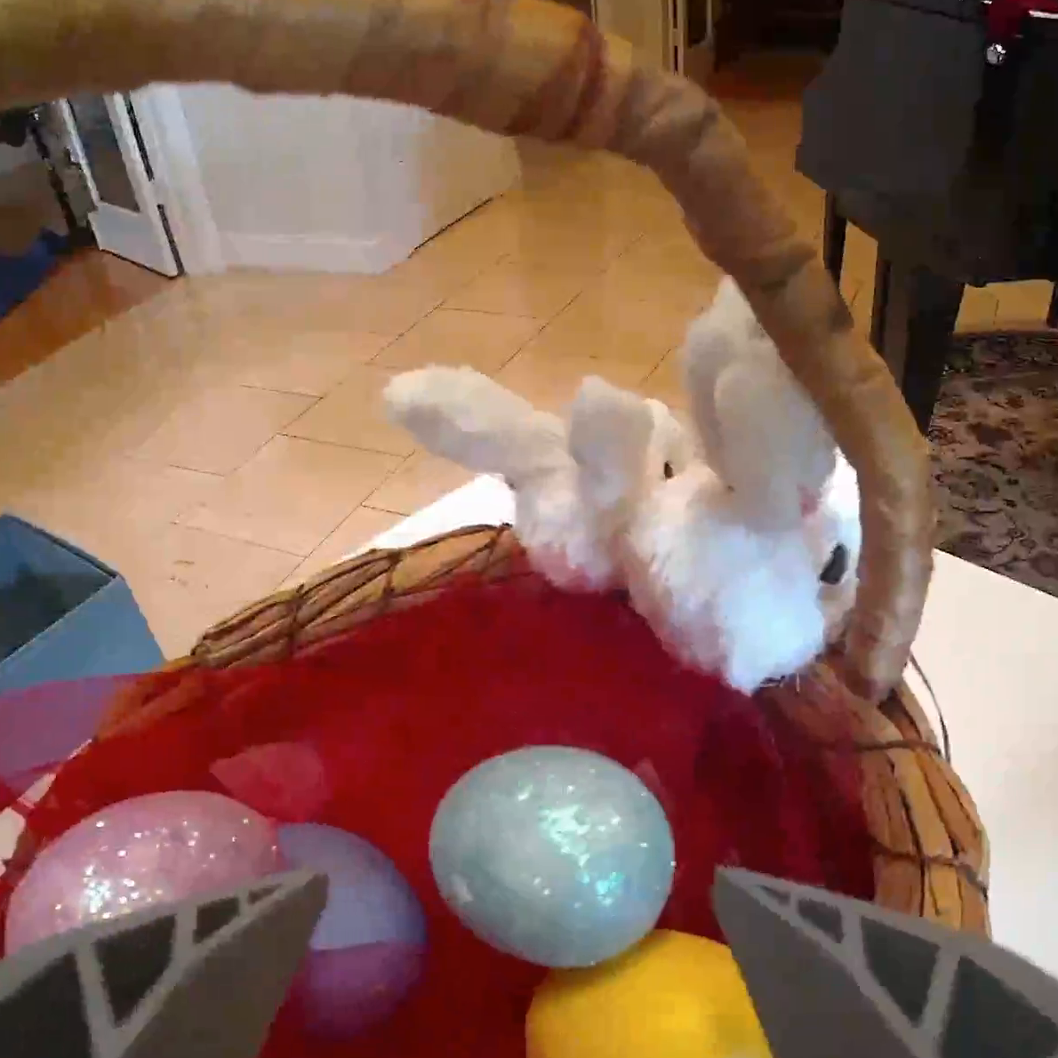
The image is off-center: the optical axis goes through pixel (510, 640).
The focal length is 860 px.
x, y, z in inches of the white plush bunny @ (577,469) relative to the camera (x right, y down, z forward)? 0.6, -1.7, 8.2
